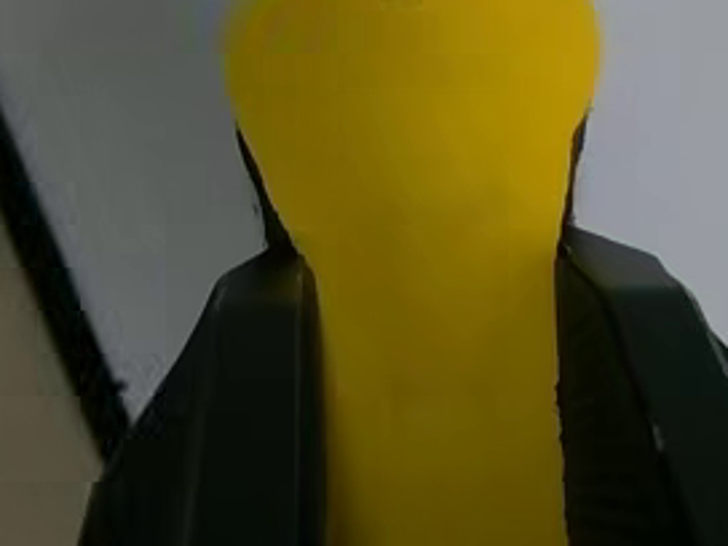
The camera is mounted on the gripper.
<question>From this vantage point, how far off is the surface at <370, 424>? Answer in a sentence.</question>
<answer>It's 84 millimeters away.</answer>
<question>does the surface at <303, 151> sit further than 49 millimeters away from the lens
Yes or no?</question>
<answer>yes</answer>
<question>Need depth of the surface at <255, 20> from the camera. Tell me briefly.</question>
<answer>Roughly 94 millimeters from the viewpoint.</answer>
